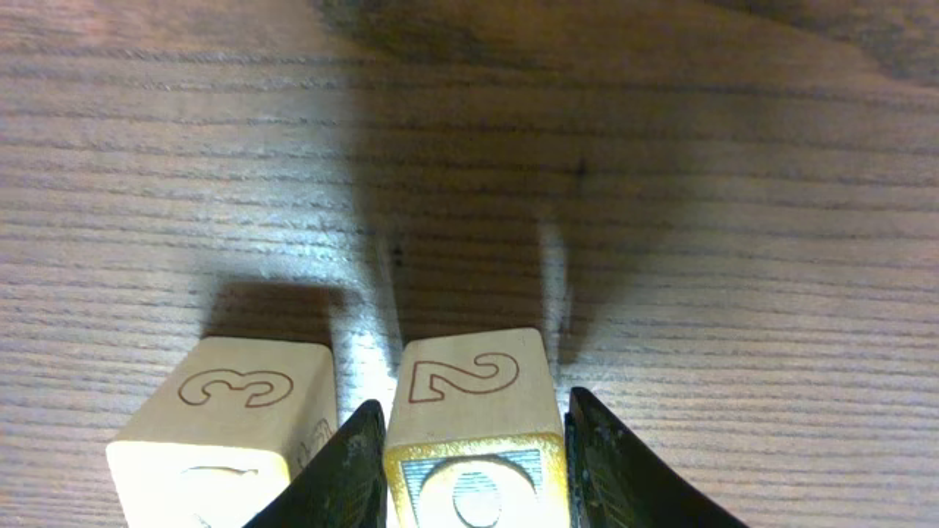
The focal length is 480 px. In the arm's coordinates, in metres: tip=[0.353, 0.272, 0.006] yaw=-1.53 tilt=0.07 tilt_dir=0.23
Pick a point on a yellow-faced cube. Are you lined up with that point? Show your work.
Yellow-faced cube: at (474, 442)
Spot straight below the gripper: (463, 436)
Error right in the picture: about 0.002 m
Error up in the picture: about 0.012 m
Picture right, in the arm's axes = (cos(yaw), sin(yaw)) = (cos(-1.53), sin(-1.53)) = (0.041, -0.999)
Picture up, in the arm's axes = (-sin(yaw), cos(yaw)) = (0.999, 0.041)
Move = error right * picture right + error up * picture up = 0.002 * (0.041, -0.999) + 0.012 * (0.999, 0.041) = (0.012, -0.002) m
Target = tip + move = (0.353, 0.272) + (0.012, -0.002) = (0.365, 0.270) m
Distance to move = sqrt(0.012^2 + (-0.002)^2) = 0.012 m
Lined up (within 0.02 m)? 0.012 < 0.02, so yes
